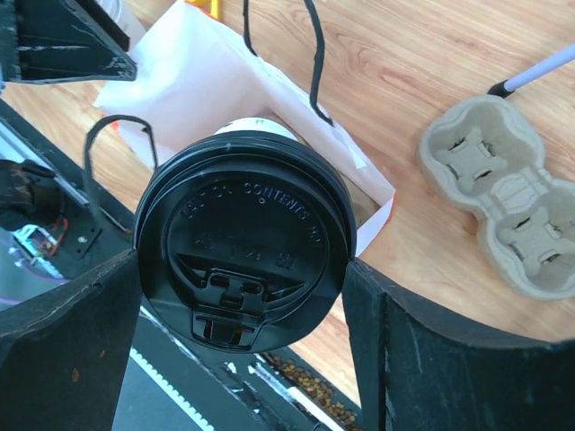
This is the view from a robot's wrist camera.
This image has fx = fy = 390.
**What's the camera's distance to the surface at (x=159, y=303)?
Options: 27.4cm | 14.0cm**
14.0cm

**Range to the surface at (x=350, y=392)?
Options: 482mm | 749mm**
482mm

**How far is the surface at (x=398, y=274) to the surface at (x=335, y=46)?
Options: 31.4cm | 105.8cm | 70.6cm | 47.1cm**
31.4cm

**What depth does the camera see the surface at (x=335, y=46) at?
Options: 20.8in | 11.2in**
20.8in

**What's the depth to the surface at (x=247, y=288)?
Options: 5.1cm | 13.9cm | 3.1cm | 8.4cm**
13.9cm

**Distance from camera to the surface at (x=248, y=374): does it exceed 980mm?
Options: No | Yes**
No

